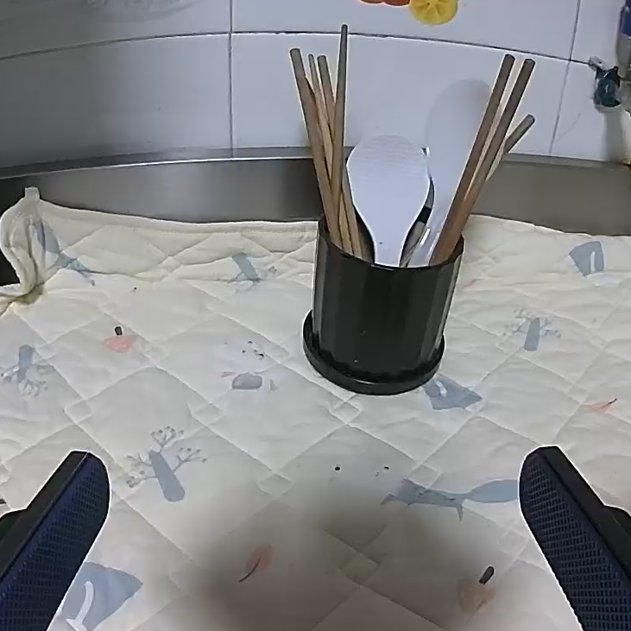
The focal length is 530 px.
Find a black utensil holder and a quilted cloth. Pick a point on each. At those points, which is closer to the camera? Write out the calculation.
Black utensil holder: at (375, 323), depth: about 35.5 cm
Quilted cloth: at (317, 611), depth: about 25.4 cm
Compare the depths: 25.4 < 35.5
Closer: quilted cloth
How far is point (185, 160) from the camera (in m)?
0.44
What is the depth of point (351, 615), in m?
0.25
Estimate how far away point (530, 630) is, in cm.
24.0
